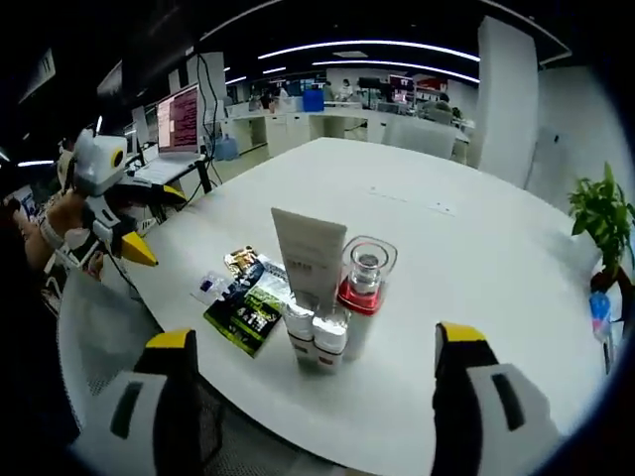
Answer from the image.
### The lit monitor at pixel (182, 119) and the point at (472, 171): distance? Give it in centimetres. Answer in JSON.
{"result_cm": 121.8}

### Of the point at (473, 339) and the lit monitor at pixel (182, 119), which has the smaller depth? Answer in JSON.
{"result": "point at (473, 339)"}

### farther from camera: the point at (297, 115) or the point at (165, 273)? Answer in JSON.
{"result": "point at (297, 115)"}

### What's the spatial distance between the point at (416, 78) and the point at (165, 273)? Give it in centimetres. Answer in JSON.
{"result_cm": 615.7}

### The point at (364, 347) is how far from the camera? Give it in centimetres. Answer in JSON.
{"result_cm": 23.9}

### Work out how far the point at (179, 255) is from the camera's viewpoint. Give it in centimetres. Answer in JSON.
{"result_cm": 39.3}

